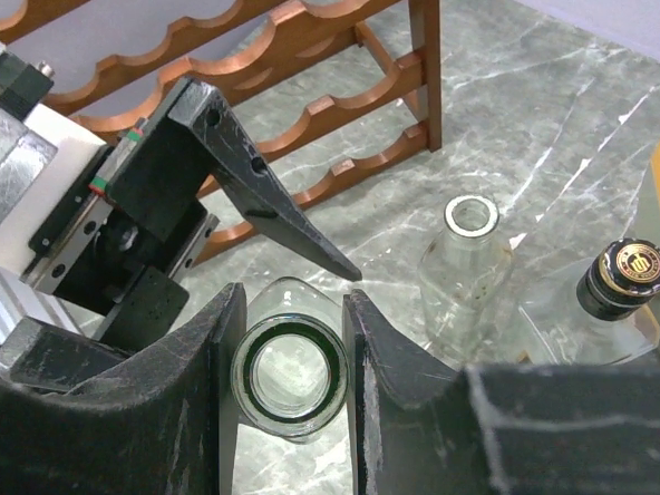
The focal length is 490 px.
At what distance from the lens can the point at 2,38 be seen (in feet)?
1.555

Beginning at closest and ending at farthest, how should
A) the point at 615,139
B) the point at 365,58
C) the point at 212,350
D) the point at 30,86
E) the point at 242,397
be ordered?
the point at 212,350, the point at 242,397, the point at 30,86, the point at 615,139, the point at 365,58

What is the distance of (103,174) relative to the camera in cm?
18.3

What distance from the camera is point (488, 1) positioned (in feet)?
2.157

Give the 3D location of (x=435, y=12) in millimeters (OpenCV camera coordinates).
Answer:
(88, -197, 404)

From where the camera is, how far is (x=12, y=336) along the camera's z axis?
0.548 ft

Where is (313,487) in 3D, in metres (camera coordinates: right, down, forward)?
(-0.016, 0.233, 0.471)

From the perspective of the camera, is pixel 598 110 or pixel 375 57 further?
pixel 375 57

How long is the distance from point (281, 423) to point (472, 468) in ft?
0.303

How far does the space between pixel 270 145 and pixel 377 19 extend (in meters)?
0.335

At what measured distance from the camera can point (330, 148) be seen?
2.031ft

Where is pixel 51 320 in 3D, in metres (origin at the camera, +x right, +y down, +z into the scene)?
(-0.356, 0.093, 0.606)

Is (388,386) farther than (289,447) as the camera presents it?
No

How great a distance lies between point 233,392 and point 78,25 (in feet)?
1.982

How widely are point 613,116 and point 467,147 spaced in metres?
0.164

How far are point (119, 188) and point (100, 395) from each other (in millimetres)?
133

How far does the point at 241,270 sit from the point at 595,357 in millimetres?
394

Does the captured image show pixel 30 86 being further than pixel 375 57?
No

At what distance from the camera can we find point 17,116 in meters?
0.150

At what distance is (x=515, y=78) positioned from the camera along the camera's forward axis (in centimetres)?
60.1

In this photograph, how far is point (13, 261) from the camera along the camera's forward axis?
171 mm

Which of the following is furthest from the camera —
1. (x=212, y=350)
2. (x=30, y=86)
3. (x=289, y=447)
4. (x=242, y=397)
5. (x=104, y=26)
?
(x=104, y=26)

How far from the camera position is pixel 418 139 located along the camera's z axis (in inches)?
22.31
